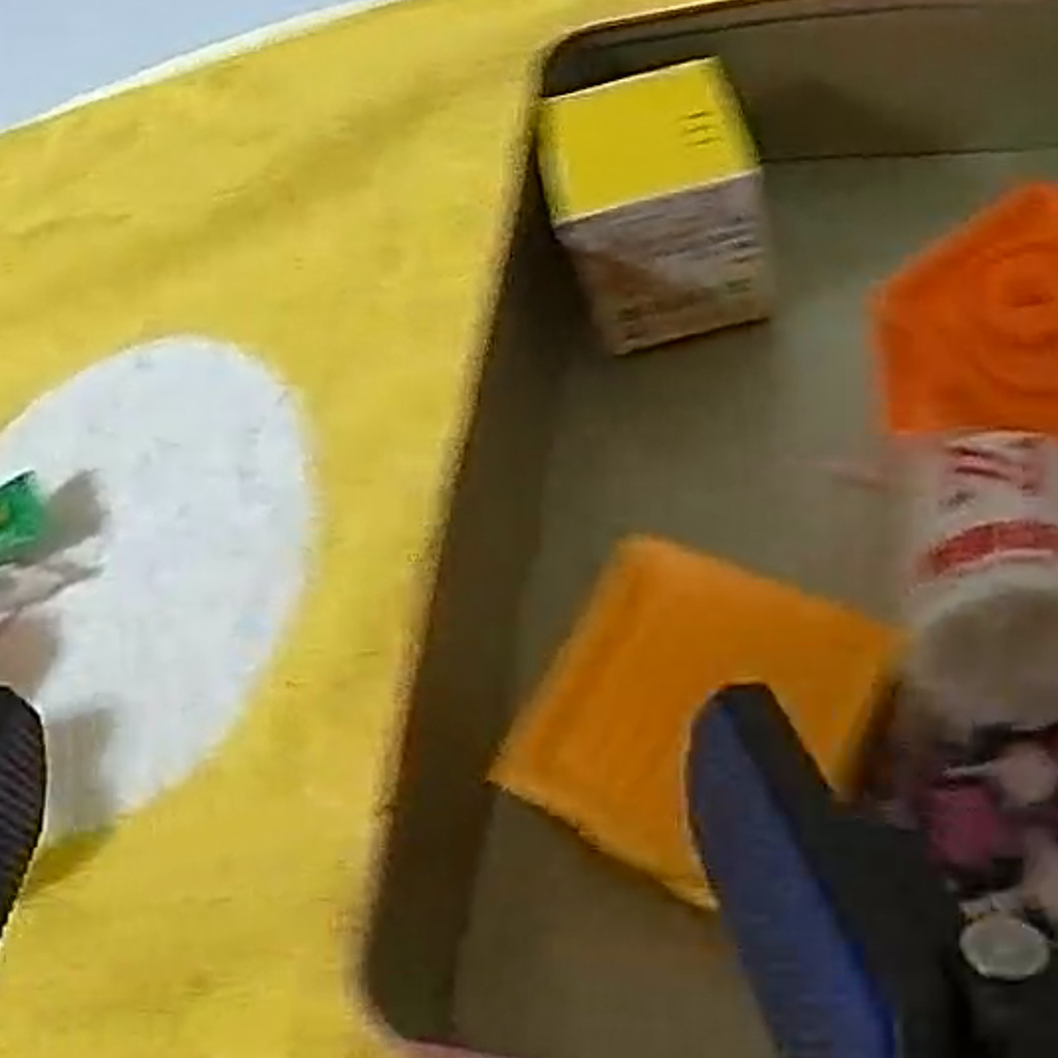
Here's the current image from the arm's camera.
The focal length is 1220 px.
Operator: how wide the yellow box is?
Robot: 4.9 cm
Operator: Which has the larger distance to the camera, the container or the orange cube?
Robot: the container
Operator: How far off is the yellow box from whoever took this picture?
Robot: 26.5 cm
